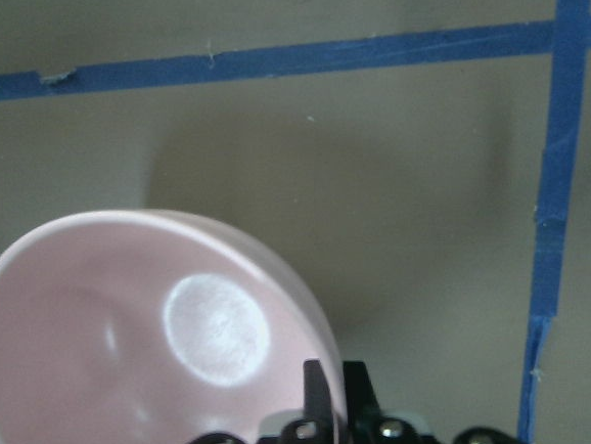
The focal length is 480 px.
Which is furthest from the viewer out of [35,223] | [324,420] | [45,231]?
[35,223]

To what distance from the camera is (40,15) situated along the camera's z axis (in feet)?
0.57

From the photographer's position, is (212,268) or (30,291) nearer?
(30,291)

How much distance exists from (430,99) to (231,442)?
0.12 meters

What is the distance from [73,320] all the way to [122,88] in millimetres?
88

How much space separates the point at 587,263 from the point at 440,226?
0.05m

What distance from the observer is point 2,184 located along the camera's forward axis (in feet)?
0.67

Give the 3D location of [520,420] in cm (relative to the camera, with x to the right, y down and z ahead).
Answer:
(9.4, 8.3, 19.6)

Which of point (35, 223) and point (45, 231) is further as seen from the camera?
point (35, 223)

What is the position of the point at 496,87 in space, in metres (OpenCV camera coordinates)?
(0.066, -0.044, 0.155)

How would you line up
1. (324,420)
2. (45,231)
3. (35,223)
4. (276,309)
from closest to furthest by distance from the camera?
1. (324,420)
2. (45,231)
3. (276,309)
4. (35,223)

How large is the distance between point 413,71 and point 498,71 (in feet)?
0.09

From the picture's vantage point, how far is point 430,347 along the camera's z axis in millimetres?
192

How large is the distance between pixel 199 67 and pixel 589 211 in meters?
0.15

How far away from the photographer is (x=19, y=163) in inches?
7.79

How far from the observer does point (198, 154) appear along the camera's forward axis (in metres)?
0.18

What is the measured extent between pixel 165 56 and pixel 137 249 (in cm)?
7.0

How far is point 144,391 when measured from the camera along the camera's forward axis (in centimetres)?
19.4

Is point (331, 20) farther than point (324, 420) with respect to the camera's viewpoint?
Yes

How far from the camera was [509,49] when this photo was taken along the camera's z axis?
150 mm

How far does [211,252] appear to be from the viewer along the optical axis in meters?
0.17

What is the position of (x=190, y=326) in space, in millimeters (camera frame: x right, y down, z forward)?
(-43, 43, 195)

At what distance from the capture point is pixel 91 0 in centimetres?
16.9
